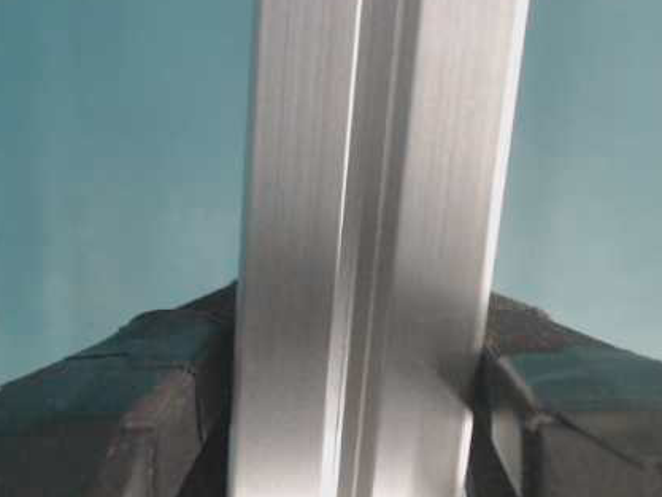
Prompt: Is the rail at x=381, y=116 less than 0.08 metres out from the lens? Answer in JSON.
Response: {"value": false}

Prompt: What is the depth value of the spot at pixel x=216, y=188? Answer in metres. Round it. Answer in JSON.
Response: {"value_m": 0.44}

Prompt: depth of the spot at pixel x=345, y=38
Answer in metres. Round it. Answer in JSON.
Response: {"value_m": 0.11}

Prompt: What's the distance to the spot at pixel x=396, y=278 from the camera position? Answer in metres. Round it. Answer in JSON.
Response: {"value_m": 0.12}

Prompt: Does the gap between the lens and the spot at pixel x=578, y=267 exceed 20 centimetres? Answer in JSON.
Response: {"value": true}

